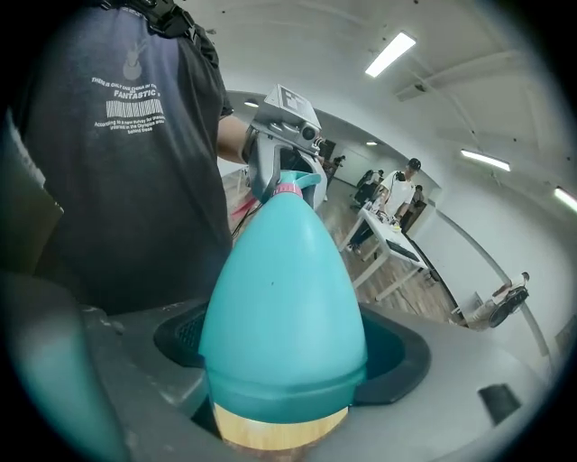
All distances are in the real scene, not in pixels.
distance the spot at pixel (370, 298) to the spot at pixel (280, 112) - 226.1 cm
distance the spot at pixel (293, 142) to the spot at pixel (307, 146) - 2.5 cm
distance the spot at pixel (295, 135) to the spot at pixel (342, 113) - 413.9 cm
viewer distance to the spot at pixel (342, 113) - 276.6 cm
the spot at pixel (295, 135) distance to camera - 17.9 cm
the spot at pixel (307, 146) camera depth - 19.5 cm
